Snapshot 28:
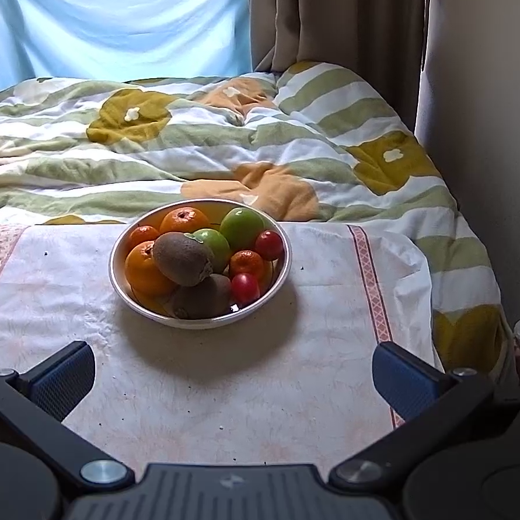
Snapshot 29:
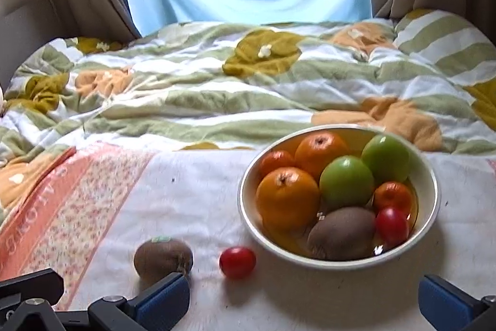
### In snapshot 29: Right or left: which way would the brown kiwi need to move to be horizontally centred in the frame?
Left

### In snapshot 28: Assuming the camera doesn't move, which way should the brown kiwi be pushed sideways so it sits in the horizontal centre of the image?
Right

